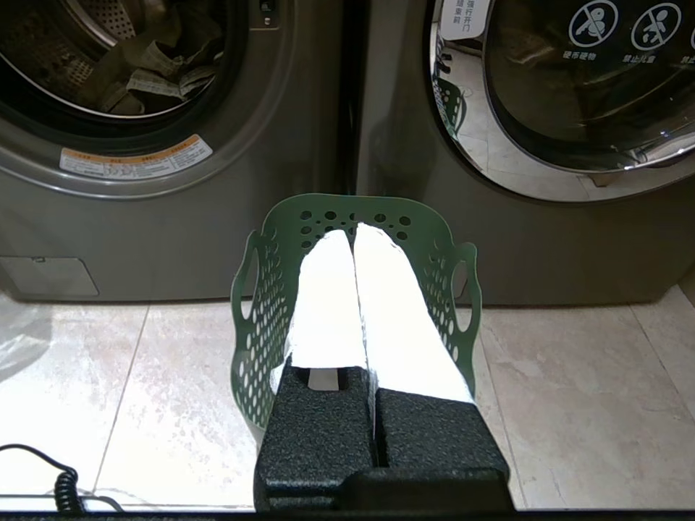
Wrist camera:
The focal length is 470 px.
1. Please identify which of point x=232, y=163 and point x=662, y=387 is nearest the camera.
Point x=232, y=163.
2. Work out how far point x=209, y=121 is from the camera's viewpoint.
66.2 centimetres.
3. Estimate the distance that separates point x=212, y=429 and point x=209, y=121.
49.4 centimetres.
